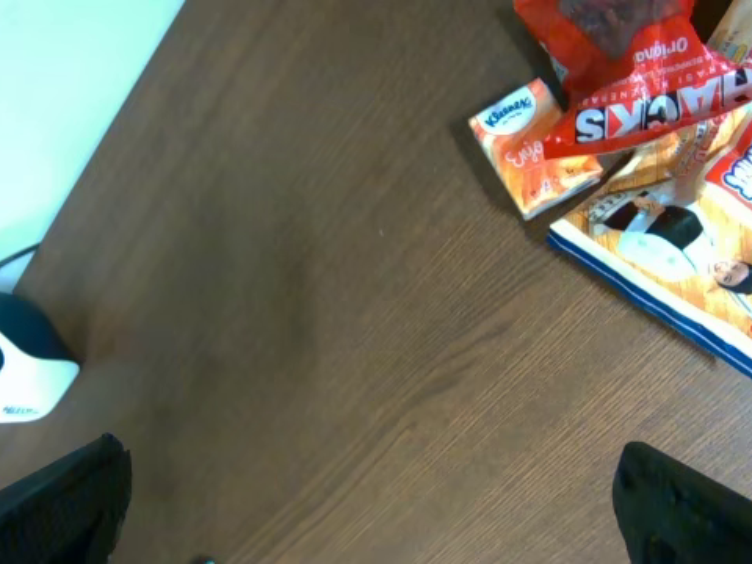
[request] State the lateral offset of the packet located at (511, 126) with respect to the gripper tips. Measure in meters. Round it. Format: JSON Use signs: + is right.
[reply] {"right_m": 0.09}
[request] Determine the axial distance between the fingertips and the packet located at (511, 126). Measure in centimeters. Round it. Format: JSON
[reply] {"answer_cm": 26}
